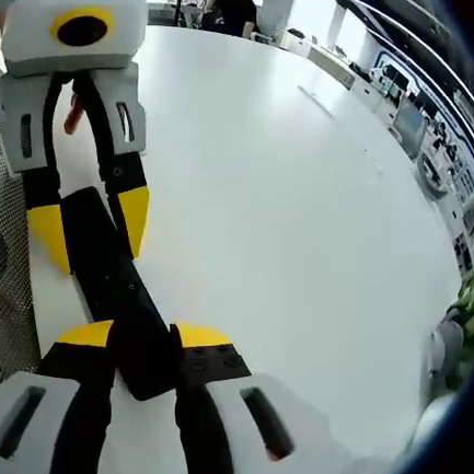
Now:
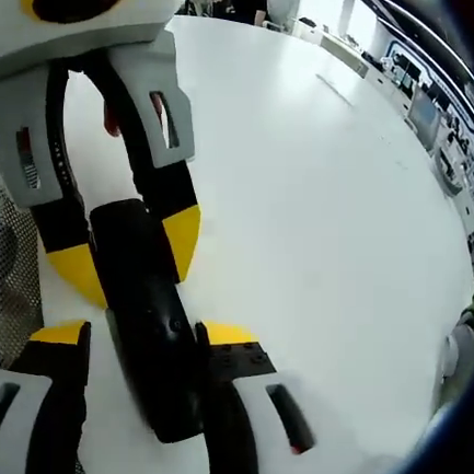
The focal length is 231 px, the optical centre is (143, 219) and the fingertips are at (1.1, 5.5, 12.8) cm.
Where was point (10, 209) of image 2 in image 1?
[0, 216]
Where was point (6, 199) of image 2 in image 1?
out of view
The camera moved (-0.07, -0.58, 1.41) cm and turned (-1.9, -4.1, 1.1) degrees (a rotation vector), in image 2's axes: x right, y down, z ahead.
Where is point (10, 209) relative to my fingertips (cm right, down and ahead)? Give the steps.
Same point in image 1: (0, 216)
Lens distortion: too large to triangulate
Depth ≈ 15.8 cm
Right of the camera ≈ -10.3 cm
Down from the camera ≈ -0.8 cm
From the fingertips = (right, down, depth) - fingertips = (-10.3, -0.8, 15.8) - (1.1, 5.5, 12.8) = (-11.4, -6.3, 3.0) cm
If I closed now, would that point be between the fingertips? no
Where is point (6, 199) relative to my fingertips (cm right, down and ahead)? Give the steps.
Same point in image 1: out of view, so can't triangulate
Depth ≈ 15.9 cm
Right of the camera ≈ -10.8 cm
Down from the camera ≈ -1.6 cm
From the fingertips = (right, down, depth) - fingertips = (-10.8, -1.6, 15.9) - (1.1, 5.5, 12.8) = (-11.9, -7.1, 3.1) cm
If I closed now, would that point be between the fingertips? no
